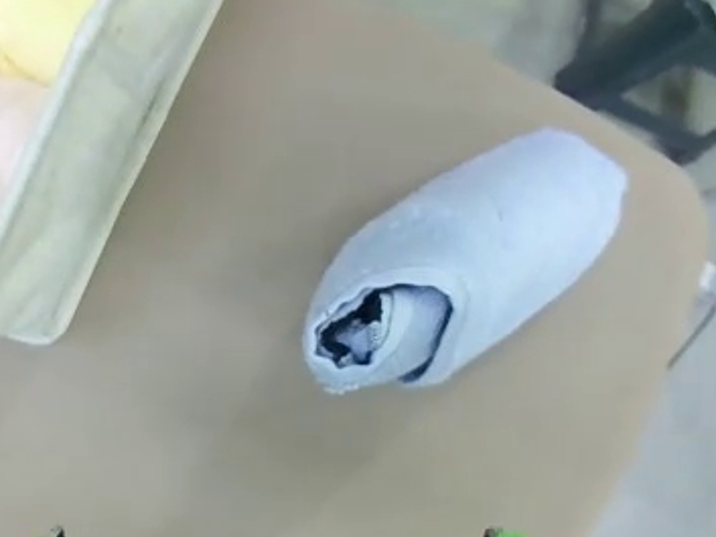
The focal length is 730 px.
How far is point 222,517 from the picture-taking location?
389 millimetres

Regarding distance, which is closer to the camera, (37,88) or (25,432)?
(37,88)

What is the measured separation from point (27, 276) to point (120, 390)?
0.368ft

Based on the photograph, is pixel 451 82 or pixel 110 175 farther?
pixel 451 82

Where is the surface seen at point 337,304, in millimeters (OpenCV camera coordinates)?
(-6, 11, 217)

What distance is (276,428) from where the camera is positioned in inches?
15.56

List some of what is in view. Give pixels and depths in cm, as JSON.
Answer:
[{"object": "lavender-blue cone towel", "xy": [473, 266], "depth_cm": 24.2}]

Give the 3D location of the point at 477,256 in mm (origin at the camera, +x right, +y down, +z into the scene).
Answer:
(41, -5, 248)

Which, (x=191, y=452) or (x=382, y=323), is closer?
(x=382, y=323)

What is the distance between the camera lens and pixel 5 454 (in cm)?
37.6

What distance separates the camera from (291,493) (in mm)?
394

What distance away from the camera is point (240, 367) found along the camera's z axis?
1.296ft

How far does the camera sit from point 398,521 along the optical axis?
0.400 m

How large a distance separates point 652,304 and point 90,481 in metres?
0.348

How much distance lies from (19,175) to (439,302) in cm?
15.9

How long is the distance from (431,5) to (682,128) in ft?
1.758

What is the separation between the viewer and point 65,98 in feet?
0.850

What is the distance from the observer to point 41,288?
32.0 centimetres
